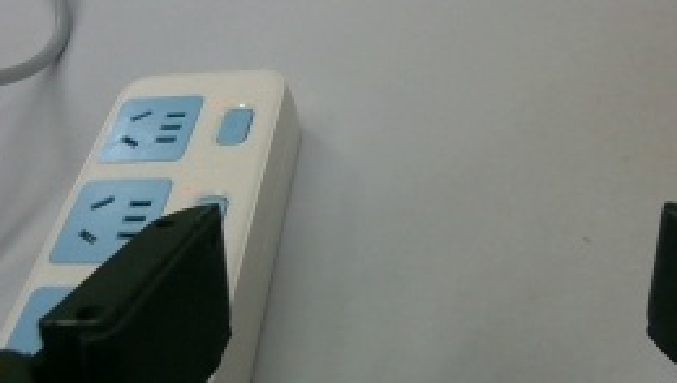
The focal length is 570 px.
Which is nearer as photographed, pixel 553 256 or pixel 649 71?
pixel 553 256

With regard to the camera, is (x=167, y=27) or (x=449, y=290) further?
(x=167, y=27)

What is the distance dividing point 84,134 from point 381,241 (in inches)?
6.12

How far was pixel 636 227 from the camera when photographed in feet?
0.626

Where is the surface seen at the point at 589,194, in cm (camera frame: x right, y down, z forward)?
(9.4, 0.1, 20.4)

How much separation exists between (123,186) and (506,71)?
166 millimetres

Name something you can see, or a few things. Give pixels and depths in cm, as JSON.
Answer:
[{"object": "strip", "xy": [167, 183], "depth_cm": 20.4}]

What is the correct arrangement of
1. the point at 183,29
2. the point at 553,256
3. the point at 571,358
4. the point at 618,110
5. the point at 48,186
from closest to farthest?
the point at 571,358
the point at 553,256
the point at 618,110
the point at 48,186
the point at 183,29

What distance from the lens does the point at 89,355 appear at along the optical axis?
0.067 m

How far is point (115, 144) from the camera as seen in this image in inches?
8.69

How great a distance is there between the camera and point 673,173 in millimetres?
202

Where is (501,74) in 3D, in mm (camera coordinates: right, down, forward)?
(74, -53, 251)

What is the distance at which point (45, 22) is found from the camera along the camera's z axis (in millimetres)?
342

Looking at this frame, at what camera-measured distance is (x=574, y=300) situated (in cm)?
18.0

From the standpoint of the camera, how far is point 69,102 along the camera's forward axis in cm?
29.2

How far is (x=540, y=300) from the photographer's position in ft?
0.597

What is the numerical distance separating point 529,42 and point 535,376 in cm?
16.1
